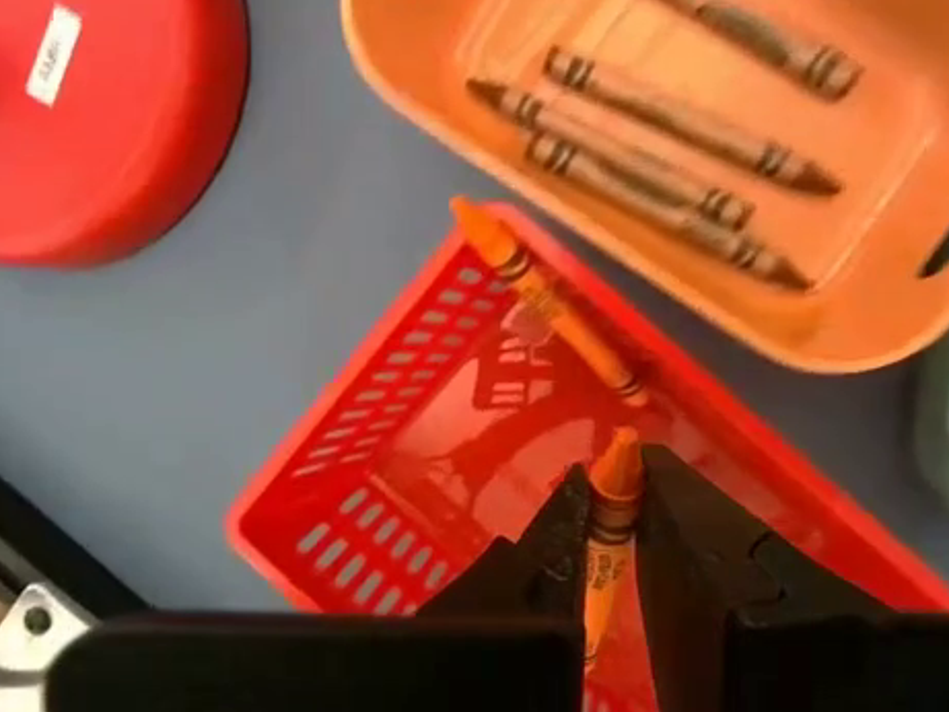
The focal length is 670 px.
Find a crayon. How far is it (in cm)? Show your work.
Position in the image: (581, 73)
Edges: (548, 57), (837, 192)
Apparent size = sqrt((837 - 548)^2 + (192 - 57)^2) = 319 px
True size: about 9.2 cm
Distance = focal length * true size / apparent size = 670 * 9.2 / 319 = 19.3 cm
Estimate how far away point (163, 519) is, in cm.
23.5
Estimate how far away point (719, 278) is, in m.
0.195
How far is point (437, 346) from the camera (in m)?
0.189
